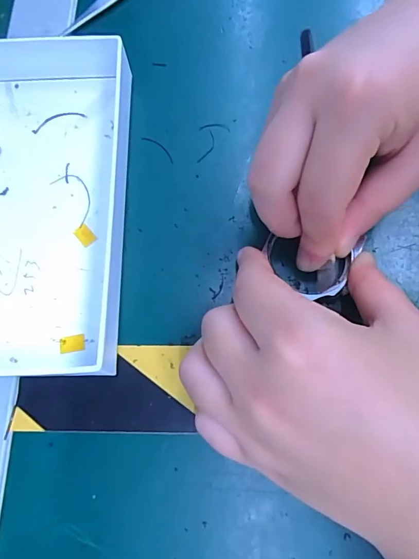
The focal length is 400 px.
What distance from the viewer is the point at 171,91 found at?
0.235 m

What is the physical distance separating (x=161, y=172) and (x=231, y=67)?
8.2 centimetres

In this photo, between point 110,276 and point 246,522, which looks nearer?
point 246,522

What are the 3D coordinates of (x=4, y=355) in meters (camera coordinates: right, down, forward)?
(-0.096, 0.036, 0.187)

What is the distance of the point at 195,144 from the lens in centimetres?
22.4

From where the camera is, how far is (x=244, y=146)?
0.221 m

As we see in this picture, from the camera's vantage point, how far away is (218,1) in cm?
25.7

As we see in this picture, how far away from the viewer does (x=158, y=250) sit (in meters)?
0.205

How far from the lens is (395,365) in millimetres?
124

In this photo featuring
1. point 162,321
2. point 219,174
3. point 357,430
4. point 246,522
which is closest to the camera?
point 357,430

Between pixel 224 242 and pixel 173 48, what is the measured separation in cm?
13.4

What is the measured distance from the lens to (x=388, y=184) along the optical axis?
0.168 meters

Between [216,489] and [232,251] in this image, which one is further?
[232,251]

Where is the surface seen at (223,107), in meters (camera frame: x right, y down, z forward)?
(0.008, -0.099, 0.230)

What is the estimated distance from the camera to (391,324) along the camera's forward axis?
14.6 centimetres

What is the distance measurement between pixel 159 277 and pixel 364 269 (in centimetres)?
9.7

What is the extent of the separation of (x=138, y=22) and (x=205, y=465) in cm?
25.8

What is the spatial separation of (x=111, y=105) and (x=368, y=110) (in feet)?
0.483

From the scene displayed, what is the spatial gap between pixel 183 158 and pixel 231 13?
10.9cm

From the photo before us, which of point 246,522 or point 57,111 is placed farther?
point 57,111

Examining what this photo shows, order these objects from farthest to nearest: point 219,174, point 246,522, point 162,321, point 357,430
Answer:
point 219,174, point 162,321, point 246,522, point 357,430

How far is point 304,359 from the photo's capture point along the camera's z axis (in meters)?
0.121

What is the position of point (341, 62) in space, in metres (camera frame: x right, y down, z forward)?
(0.048, -0.078, 0.144)
